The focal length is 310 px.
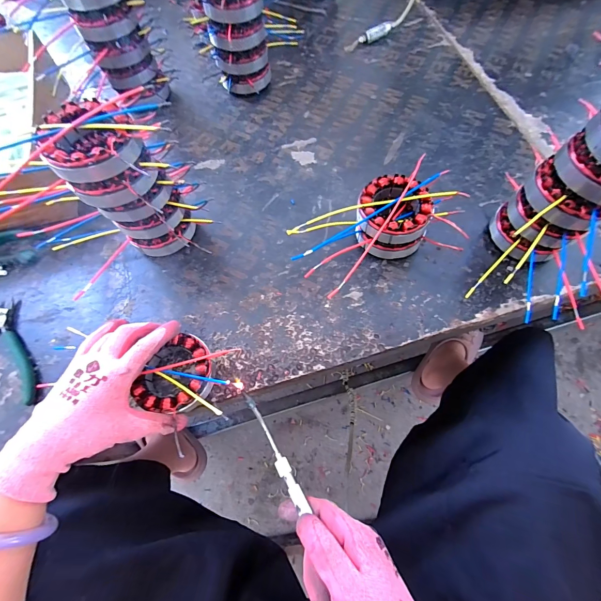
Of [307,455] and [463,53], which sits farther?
[307,455]

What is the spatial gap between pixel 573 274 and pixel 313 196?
353mm

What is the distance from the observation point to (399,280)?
15.56 inches

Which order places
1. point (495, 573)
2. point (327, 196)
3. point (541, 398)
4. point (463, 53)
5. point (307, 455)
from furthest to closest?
point (307, 455), point (463, 53), point (327, 196), point (541, 398), point (495, 573)

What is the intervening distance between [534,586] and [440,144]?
53.5cm

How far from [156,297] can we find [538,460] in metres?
0.448

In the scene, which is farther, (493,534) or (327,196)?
(327,196)

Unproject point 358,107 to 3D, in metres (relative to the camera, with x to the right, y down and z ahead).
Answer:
(0.097, -0.321, 0.531)

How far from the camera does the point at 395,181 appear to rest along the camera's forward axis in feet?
1.261

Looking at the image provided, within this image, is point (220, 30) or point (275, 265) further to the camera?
point (220, 30)

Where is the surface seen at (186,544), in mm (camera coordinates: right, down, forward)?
(-126, 272, 339)

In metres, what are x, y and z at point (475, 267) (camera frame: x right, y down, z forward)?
(0.222, -0.041, 0.392)

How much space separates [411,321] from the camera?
36.8cm

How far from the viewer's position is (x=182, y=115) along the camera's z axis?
1.805 feet

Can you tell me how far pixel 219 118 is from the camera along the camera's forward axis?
54.0cm

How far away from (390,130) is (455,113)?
0.355 ft

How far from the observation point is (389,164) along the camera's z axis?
0.479m

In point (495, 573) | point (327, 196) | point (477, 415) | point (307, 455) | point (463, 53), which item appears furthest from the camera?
point (307, 455)

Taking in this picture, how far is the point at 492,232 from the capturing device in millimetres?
405

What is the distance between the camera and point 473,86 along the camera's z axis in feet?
1.749

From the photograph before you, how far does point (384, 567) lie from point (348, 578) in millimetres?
30

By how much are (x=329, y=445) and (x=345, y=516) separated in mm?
596

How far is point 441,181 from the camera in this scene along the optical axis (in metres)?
0.454
